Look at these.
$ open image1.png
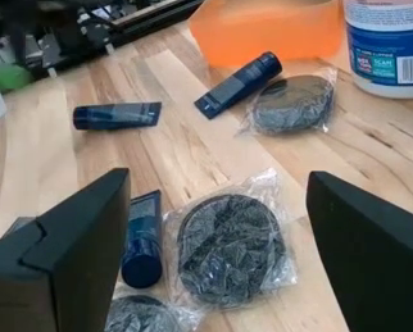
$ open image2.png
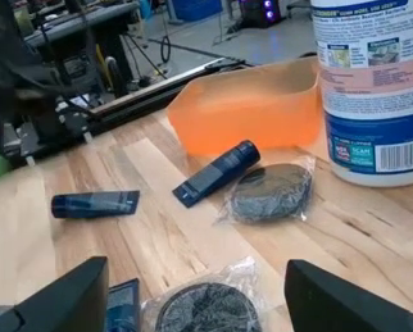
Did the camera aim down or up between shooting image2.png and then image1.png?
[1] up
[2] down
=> 2
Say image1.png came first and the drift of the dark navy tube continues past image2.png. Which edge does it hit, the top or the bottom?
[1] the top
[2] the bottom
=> 2
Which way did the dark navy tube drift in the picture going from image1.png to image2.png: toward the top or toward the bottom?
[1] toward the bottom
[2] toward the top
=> 1
